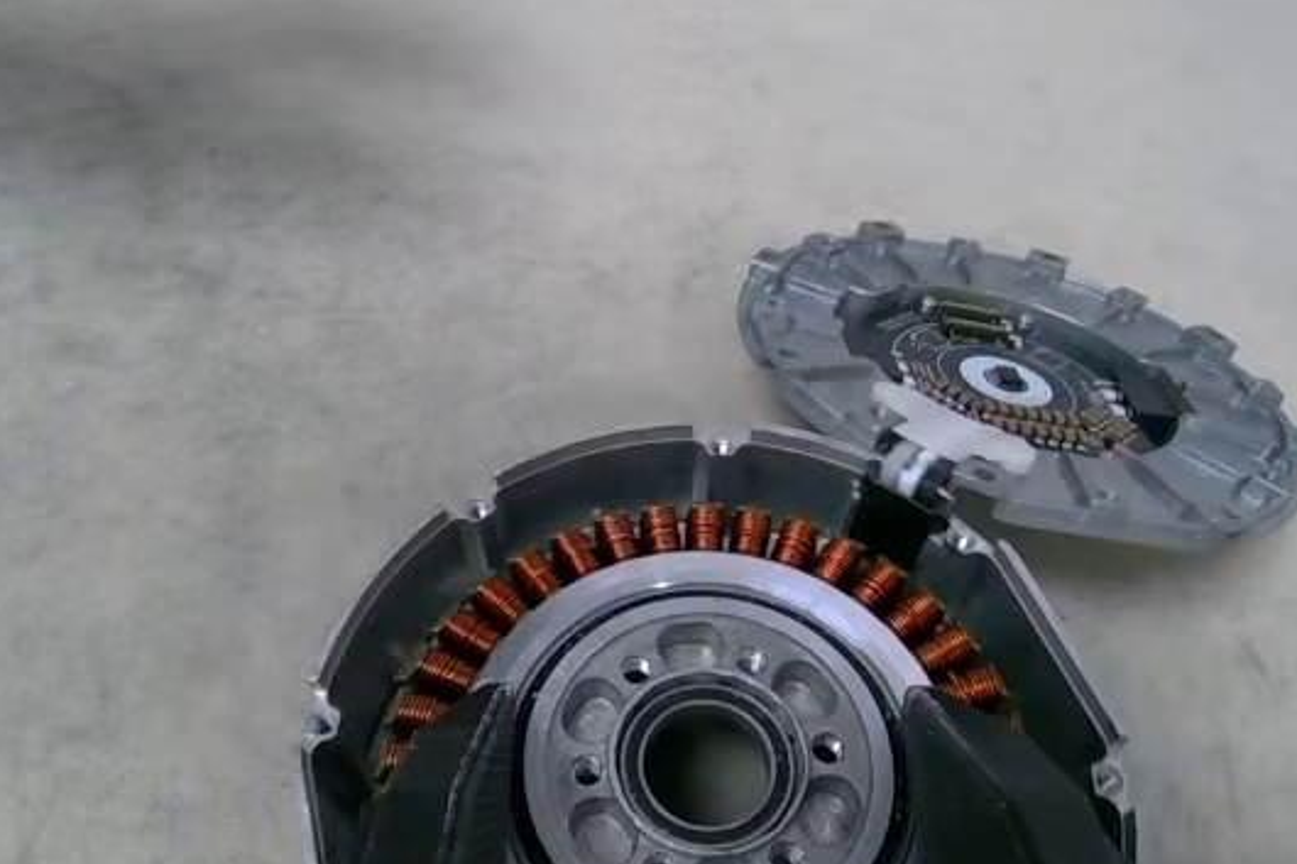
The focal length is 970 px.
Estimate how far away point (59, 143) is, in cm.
21.2
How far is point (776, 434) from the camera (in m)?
0.121
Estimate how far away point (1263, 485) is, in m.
0.138
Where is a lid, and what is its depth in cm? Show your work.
Location: (1100, 417)
Edges: (758, 258), (1290, 511)
Size in the image = √((1290 - 758)² + (511 - 258)²) = 589 px
Actual size ≈ 9.0 cm
Distance = focal length × actual size / size in the image = 970 × 9.0 / 589 = 14.8 cm
